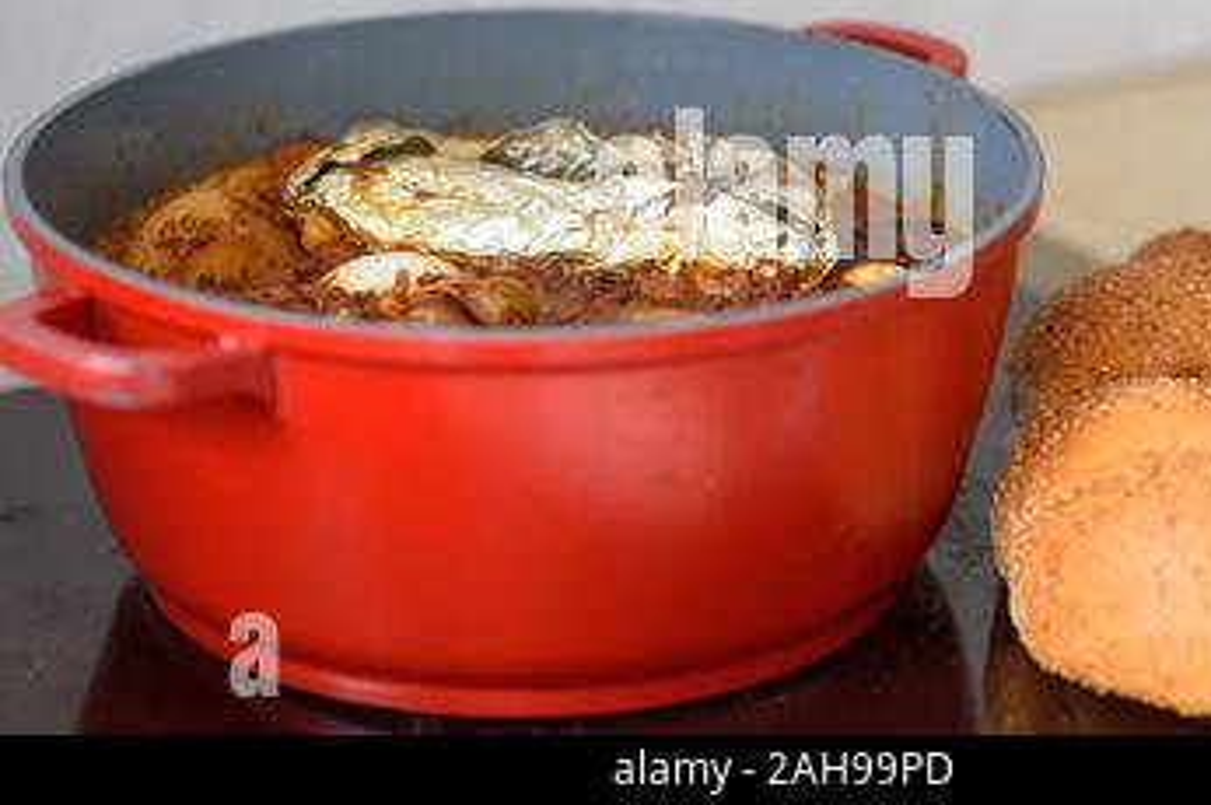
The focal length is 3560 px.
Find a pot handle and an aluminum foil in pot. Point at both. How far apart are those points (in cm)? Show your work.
Pot handle: at (897, 43), depth ~ 110.7 cm
Aluminum foil in pot: at (572, 201), depth ~ 98.9 cm
Offset across the image ~ 10.7 cm
Depth offset = 110.7 - 98.9 = 11.8 cm
Total distance = sqrt(offset across the image**2 + depth offset**2) = sqrt(10.7**2 + 11.8**2) = 15.9 cm
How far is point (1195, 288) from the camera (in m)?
1.038
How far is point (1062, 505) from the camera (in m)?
0.932
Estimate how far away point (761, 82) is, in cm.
107.4
